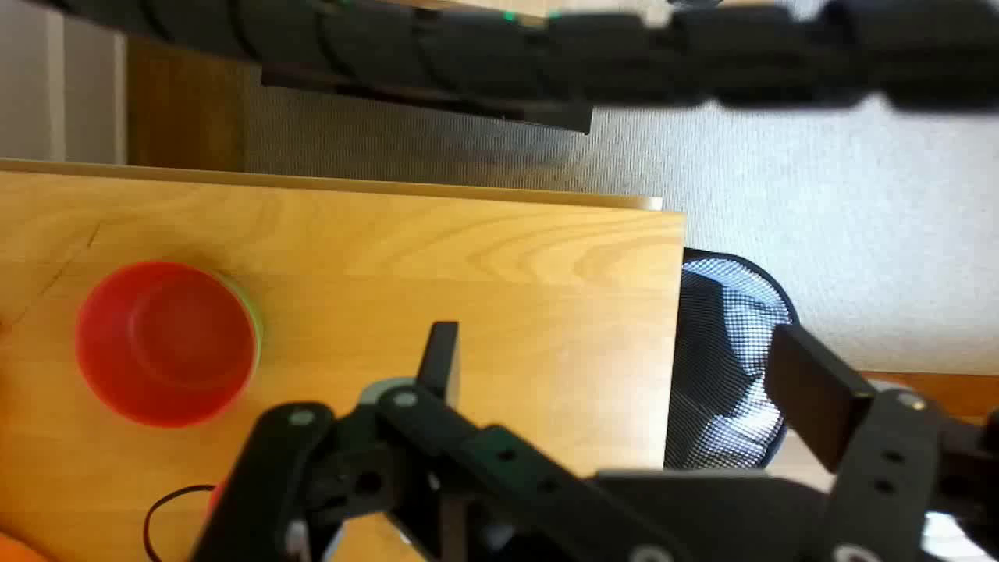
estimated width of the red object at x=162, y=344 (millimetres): 120
